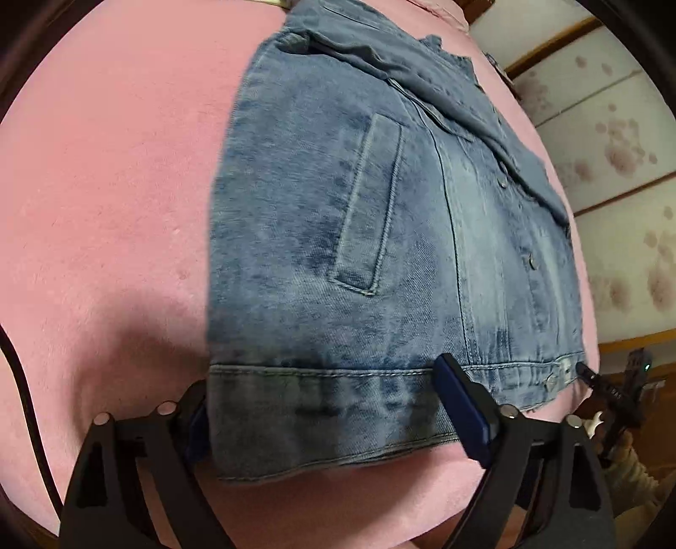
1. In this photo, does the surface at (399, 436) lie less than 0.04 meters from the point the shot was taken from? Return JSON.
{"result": false}
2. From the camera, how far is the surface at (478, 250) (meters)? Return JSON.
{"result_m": 0.164}
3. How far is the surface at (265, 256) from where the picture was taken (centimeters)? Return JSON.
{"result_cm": 10.4}
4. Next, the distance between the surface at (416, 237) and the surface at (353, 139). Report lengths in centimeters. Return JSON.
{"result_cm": 6.8}
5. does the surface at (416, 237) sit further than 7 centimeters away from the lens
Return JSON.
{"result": true}
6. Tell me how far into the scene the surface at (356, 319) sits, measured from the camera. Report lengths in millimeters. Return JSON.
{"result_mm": 108}
